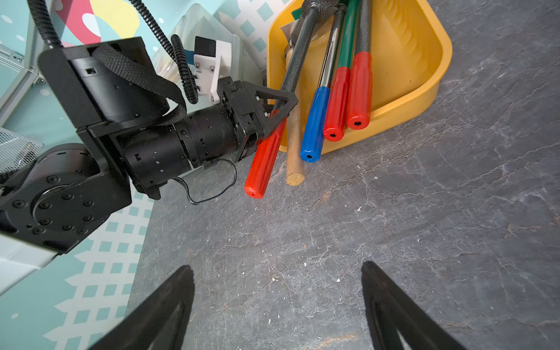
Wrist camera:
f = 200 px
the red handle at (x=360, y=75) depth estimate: 246 mm
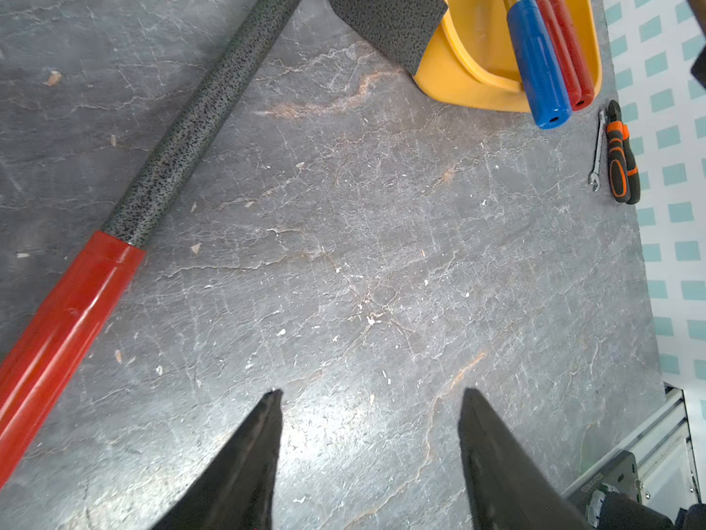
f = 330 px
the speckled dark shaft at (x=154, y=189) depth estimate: 174 mm
